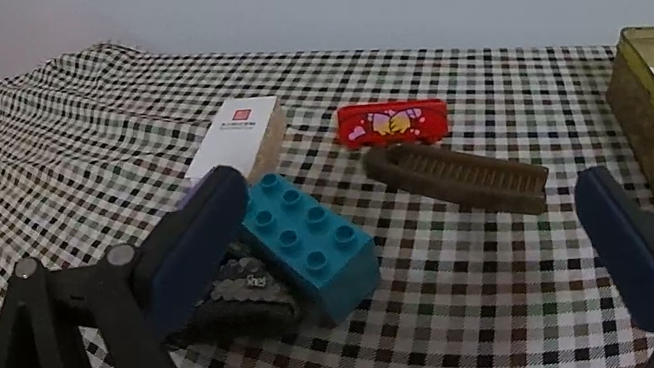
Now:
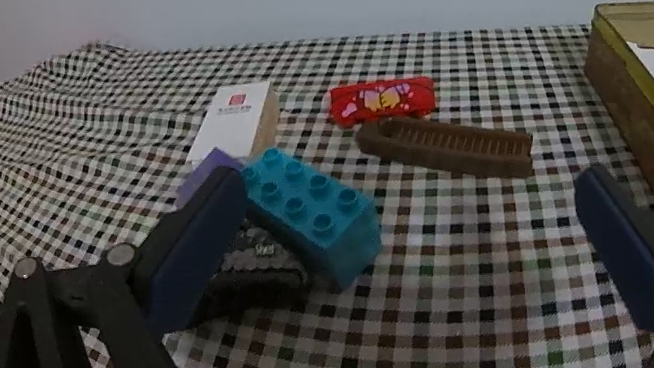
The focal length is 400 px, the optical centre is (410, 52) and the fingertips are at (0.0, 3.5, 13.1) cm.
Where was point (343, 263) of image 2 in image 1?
[336, 301]
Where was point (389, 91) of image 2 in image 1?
[399, 115]
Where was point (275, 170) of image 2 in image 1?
[272, 198]
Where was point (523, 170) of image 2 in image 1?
[535, 206]
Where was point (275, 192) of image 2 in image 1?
[270, 221]
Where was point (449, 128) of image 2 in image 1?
[460, 158]
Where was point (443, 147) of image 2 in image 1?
[452, 178]
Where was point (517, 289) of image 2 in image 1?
[519, 335]
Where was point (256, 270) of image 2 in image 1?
[246, 301]
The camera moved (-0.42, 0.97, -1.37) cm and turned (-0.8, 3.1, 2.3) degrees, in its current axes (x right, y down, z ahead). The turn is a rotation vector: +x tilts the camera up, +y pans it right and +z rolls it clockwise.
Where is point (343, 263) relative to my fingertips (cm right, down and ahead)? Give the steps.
Same point in image 1: (336, 301)
Lens distortion: too large to triangulate
Depth by eye ≈ 14.5 cm
Right of the camera ≈ -2.8 cm
Down from the camera ≈ 8.6 cm
Offset = (right, down, depth) − fingertips = (-2.8, 8.6, 14.5) − (0.0, 3.5, 13.1) = (-2.8, 5.1, 1.4) cm
Would closing now pinch that exact spot? no
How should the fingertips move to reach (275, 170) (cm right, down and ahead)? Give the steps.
Same point in image 1: (272, 198)
Lens distortion: too large to triangulate
Depth by eye ≈ 16.9 cm
Right of the camera ≈ -6.2 cm
Down from the camera ≈ 5.4 cm
Offset = (right, down, depth) − fingertips = (-6.2, 5.4, 16.9) − (0.0, 3.5, 13.1) = (-6.2, 1.9, 3.8) cm
Would closing now pinch that exact spot? no
